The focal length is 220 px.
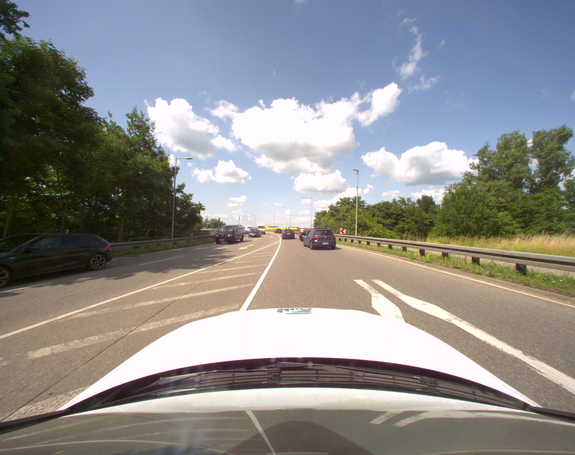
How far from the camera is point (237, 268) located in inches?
328

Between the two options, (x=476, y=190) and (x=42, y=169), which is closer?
(x=42, y=169)

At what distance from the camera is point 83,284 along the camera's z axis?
6139 mm

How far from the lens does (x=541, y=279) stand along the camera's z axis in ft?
17.5

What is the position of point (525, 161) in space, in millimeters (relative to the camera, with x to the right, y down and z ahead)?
(47993, -13084, 44097)

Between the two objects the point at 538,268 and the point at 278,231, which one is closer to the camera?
the point at 538,268

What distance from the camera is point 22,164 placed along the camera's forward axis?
353 inches

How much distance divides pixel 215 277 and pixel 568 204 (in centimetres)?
4902

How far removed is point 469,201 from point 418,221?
11.8 metres

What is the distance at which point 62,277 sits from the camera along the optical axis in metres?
7.11

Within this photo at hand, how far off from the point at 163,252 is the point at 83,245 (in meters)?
7.55

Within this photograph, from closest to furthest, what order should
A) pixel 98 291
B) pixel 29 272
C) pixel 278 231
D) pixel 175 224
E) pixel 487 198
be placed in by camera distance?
pixel 98 291 < pixel 29 272 < pixel 175 224 < pixel 487 198 < pixel 278 231

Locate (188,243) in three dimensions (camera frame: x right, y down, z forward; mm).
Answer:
(-9447, 1550, 19696)

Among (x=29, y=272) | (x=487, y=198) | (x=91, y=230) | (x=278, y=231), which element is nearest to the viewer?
(x=29, y=272)

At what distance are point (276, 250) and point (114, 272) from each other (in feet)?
28.6

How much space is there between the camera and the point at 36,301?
4762 mm

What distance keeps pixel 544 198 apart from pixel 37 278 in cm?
5420

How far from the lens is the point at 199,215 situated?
32.7 meters

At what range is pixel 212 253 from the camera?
44.7 ft

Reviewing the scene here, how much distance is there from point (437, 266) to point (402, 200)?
48280 millimetres

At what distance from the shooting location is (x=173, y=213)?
26.2m

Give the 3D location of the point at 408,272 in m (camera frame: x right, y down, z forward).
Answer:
(3.93, 1.53, 7.25)

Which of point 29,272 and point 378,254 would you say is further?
point 378,254
